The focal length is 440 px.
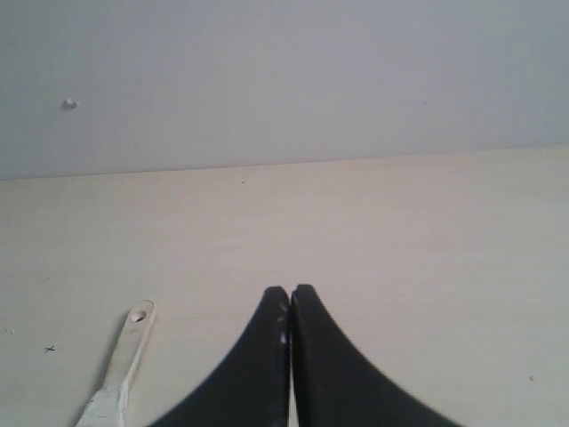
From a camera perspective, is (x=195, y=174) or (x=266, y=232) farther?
(x=195, y=174)

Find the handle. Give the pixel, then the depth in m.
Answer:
[125, 357], 0.381 m

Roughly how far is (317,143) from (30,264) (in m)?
0.417

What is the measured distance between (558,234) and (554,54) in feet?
0.837

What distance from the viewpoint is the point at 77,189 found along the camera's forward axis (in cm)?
69.1

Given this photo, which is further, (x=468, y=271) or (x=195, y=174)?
(x=195, y=174)

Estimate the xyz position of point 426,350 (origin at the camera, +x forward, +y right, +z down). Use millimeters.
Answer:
(357, 116, 124)

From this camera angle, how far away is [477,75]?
1.969ft

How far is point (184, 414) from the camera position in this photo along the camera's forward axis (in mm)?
64

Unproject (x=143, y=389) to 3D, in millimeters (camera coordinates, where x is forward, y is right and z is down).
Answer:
(351, -111, 153)

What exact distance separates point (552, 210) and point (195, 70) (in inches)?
19.55

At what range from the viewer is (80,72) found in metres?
0.655

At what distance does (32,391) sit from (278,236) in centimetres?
28.0

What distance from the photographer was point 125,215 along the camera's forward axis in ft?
1.984

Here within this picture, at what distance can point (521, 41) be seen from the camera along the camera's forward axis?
572mm

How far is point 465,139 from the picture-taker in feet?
2.142

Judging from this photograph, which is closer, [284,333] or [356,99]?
[284,333]

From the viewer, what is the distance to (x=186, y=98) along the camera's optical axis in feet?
2.159
